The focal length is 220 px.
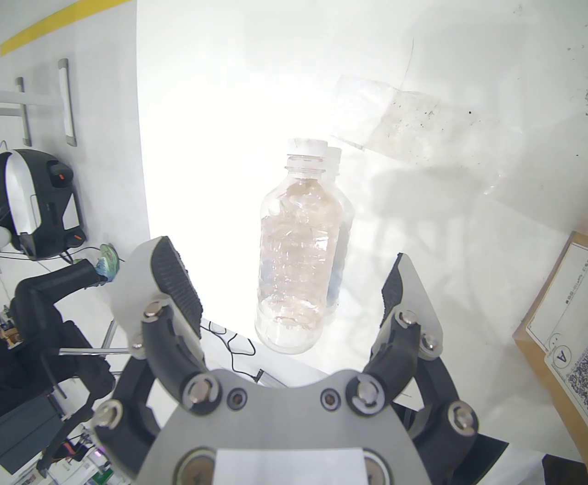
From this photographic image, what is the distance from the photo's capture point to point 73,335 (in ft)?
3.578

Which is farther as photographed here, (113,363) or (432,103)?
(113,363)

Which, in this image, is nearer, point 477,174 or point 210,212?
point 477,174

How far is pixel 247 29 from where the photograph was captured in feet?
0.588

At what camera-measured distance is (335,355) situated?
25.3 cm

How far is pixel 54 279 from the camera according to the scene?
117.9 centimetres

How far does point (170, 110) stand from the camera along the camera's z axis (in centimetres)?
23.3

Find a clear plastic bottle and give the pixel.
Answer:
[298,247]

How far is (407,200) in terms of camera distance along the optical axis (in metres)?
0.174

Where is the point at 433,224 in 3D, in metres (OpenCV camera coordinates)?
(0.117, -0.017, 0.172)

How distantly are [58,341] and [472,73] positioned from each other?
167.4 cm

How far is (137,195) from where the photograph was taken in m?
1.171

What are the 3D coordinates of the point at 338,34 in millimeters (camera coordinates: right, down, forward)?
(39, -159, 157)

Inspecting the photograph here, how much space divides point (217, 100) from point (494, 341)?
33.8cm

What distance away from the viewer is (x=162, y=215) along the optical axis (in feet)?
0.949

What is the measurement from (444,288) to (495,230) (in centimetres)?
5.9

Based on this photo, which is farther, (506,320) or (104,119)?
(104,119)

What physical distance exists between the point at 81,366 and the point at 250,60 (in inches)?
63.23
